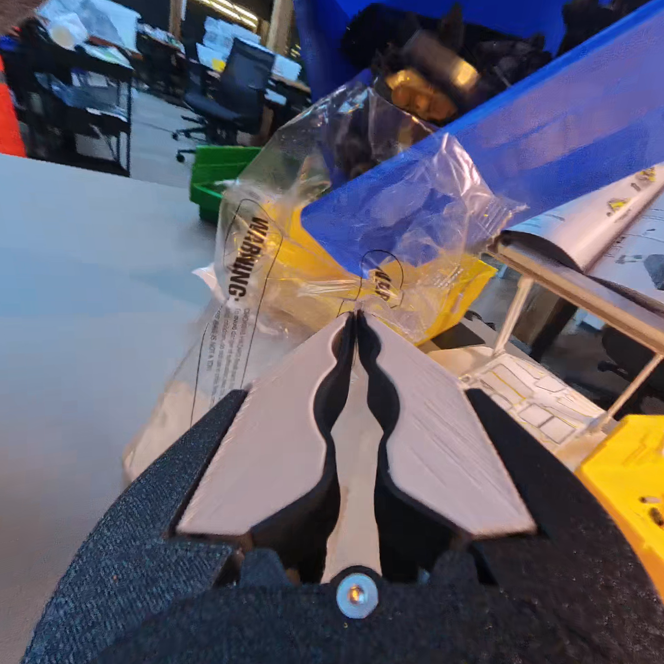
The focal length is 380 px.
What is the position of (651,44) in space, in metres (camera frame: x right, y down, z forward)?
(0.086, -0.076, 0.098)

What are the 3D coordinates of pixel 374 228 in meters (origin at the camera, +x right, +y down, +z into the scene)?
(0.017, -0.038, 0.143)

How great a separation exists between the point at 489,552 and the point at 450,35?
22.6 cm

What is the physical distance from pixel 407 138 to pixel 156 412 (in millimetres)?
200

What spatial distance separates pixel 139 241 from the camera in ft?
1.628

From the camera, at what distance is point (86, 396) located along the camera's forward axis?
0.892 ft

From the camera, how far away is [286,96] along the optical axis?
3827 mm

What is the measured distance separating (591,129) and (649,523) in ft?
1.215

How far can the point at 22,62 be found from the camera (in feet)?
7.093

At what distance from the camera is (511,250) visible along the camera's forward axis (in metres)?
0.376

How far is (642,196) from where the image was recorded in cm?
31.7

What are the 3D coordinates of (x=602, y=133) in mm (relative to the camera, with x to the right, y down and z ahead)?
(91, -66, 122)

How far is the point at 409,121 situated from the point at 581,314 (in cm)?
403.1

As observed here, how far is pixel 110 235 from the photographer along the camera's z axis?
1.597ft

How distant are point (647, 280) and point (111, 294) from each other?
474mm

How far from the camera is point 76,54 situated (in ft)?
6.817

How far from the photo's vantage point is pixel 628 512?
247mm
